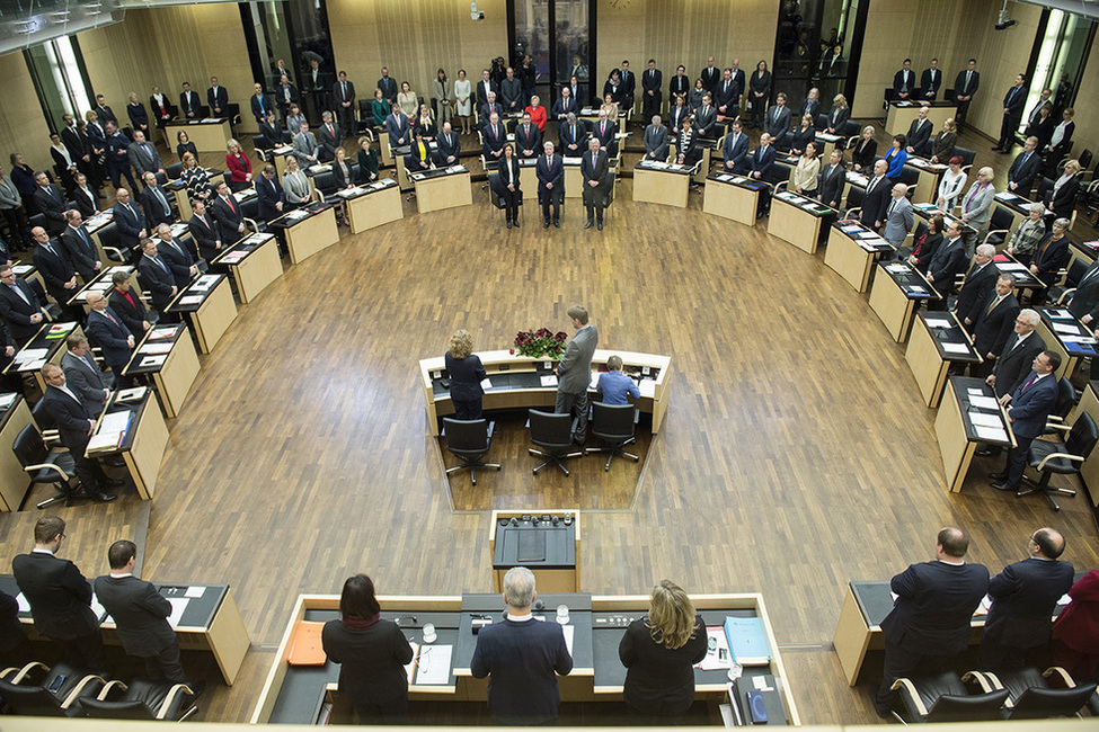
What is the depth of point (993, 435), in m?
6.391
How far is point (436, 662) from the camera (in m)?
4.500
